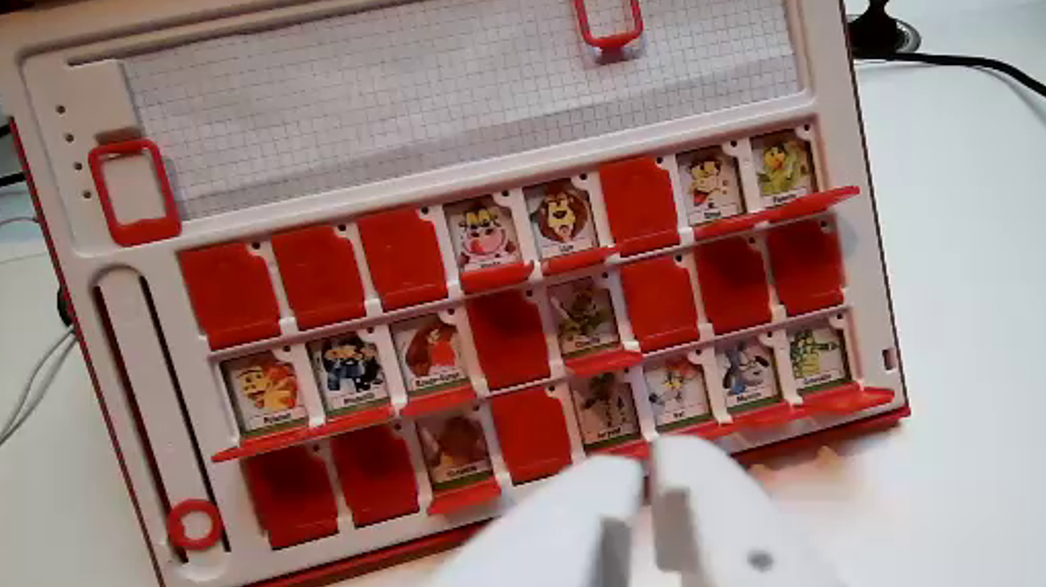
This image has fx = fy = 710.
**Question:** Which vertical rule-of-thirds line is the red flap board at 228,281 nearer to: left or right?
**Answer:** Left

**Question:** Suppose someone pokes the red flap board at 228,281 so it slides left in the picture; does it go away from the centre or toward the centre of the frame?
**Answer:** Away from the centre

